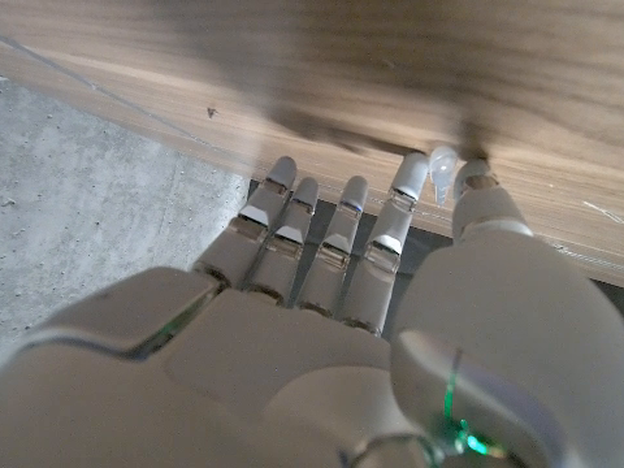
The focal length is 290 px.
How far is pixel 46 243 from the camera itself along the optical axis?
465 mm

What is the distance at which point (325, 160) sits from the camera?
9.60 inches

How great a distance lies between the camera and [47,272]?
0.48 m

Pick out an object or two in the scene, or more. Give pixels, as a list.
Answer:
- small clear pipette [443, 170]

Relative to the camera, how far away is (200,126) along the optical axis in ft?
0.91

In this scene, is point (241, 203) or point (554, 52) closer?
point (554, 52)

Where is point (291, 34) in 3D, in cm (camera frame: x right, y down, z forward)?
(-0.5, -5.5, 8.9)

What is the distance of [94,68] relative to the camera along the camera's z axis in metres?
0.20

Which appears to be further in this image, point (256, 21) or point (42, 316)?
point (42, 316)

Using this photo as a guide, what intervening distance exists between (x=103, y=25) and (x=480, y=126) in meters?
0.16

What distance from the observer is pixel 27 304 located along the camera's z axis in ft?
1.52

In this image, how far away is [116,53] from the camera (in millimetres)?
161

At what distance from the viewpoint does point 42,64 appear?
24.4 centimetres

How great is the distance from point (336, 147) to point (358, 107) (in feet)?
0.23

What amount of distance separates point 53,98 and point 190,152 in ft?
0.59

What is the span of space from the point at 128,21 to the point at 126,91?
141 millimetres

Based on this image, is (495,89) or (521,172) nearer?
(495,89)

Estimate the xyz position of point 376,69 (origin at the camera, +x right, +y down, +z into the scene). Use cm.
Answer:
(2.1, -4.7, 9.0)
